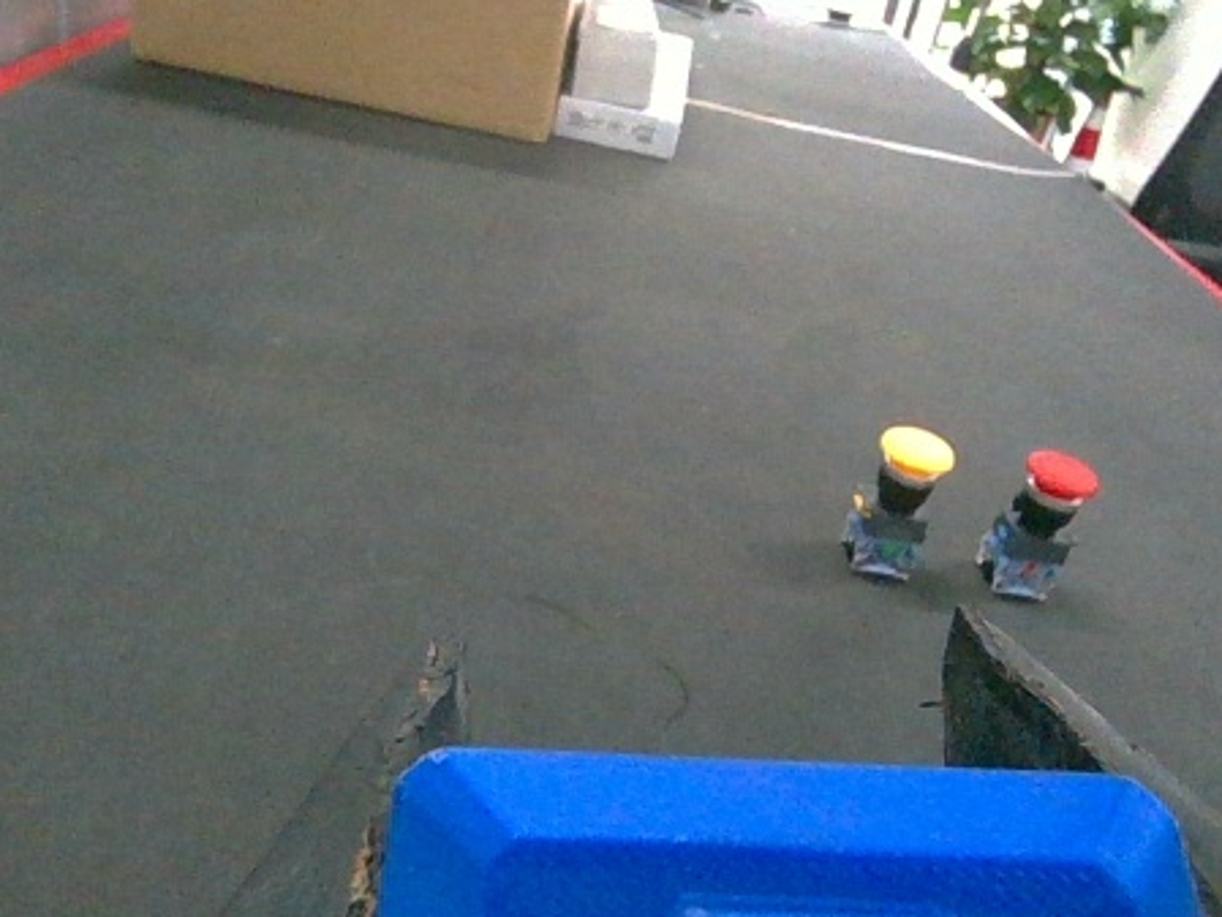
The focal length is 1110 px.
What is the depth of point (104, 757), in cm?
41.1
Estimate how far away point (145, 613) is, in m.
0.48
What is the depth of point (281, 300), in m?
0.76
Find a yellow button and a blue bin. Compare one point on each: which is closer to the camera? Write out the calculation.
Yellow button: at (915, 453), depth ≈ 56.4 cm
Blue bin: at (619, 907), depth ≈ 5.8 cm
Depths: 5.8 < 56.4
Closer: blue bin
